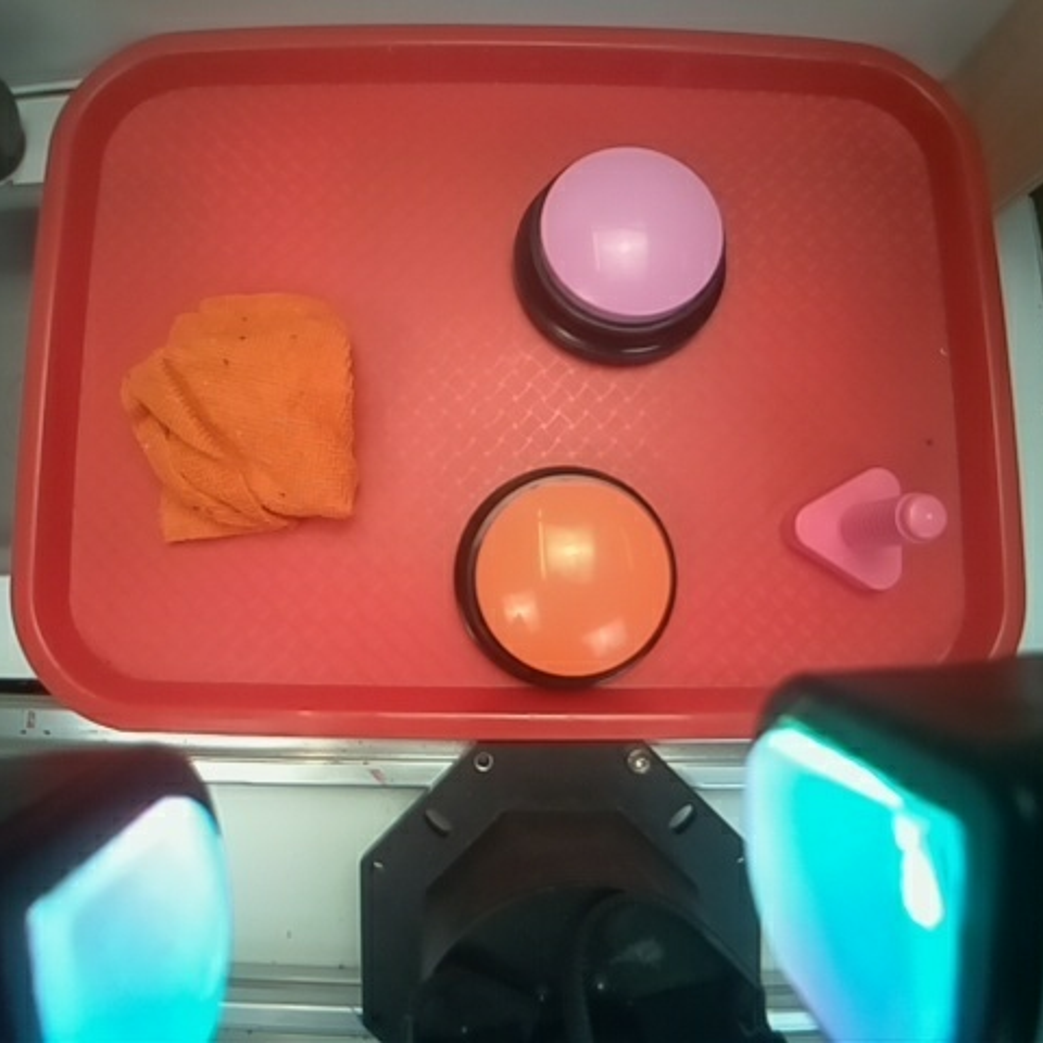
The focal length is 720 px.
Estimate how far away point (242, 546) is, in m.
0.289
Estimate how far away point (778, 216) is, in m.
0.307
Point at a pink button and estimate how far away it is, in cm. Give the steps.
Pixel: (626, 242)
Edges: (539, 234), (722, 234)
Size in pixels = 722 - 539 = 183 px
True size: about 7.0 cm
Depth = focal length * true size / size in pixels = 720 * 7.0 / 183 = 27.5 cm
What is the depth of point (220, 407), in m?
0.256
